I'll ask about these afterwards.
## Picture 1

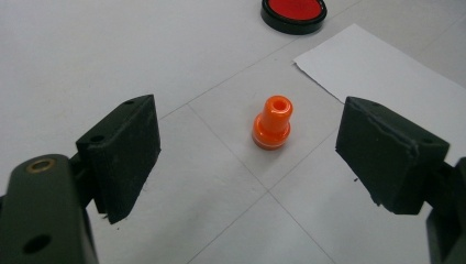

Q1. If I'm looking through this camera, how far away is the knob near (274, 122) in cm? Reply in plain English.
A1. Roughly 14.8 centimetres from the viewpoint.

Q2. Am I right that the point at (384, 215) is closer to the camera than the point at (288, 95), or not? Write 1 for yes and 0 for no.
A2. 1

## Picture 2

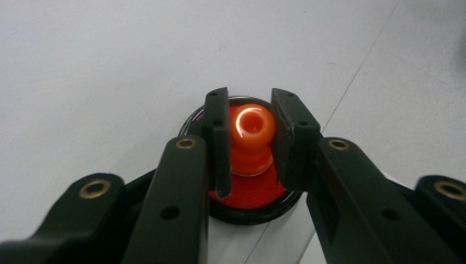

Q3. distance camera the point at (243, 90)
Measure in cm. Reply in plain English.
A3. That's 15.0 centimetres.

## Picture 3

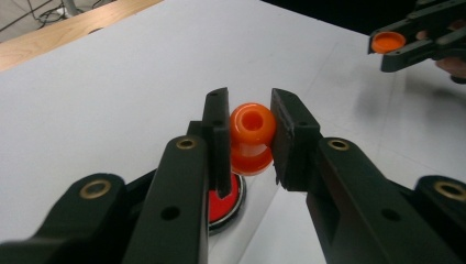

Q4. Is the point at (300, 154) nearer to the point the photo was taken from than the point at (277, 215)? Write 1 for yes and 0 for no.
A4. 1

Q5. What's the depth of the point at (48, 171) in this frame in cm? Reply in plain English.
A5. I'd estimate 18.8 centimetres.

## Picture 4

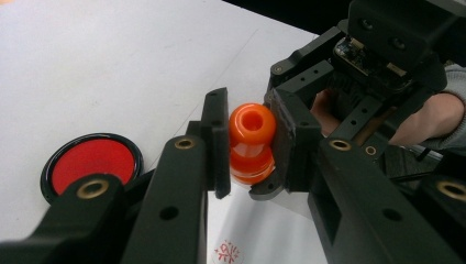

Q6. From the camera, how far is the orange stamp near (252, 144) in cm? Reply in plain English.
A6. 9.6 centimetres from the camera.

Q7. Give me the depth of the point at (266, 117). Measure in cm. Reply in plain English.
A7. Roughly 9.9 centimetres from the viewpoint.

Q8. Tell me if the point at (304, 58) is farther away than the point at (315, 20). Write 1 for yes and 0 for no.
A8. 0

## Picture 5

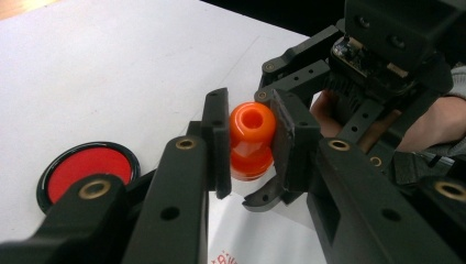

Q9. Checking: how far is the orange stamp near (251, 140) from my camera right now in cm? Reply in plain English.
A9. The orange stamp near (251, 140) sits about 9.5 centimetres away.

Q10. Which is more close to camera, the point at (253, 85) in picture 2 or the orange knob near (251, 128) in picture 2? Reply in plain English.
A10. It looks like the orange knob near (251, 128) in picture 2 is nearer.

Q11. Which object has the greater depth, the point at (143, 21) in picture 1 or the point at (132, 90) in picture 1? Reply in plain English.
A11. The point at (143, 21) in picture 1 is further.

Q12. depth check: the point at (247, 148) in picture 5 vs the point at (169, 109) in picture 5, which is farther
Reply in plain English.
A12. I think the point at (169, 109) in picture 5.

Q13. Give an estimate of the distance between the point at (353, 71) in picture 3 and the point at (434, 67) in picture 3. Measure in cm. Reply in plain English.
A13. 14.4 centimetres

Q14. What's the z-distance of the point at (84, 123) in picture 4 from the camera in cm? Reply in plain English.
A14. I'd estimate 21.4 centimetres.

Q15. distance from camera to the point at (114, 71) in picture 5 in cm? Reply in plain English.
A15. The depth is 28.0 centimetres.

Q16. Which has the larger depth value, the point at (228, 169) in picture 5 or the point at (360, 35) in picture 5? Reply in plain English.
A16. It would be the point at (360, 35) in picture 5.

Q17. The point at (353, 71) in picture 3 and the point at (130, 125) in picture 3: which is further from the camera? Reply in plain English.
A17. My answer is the point at (353, 71) in picture 3.

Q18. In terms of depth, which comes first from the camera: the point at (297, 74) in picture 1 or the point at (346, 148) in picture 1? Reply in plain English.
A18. The point at (346, 148) in picture 1.

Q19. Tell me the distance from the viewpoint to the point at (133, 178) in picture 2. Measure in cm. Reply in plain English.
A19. 11.7 centimetres.

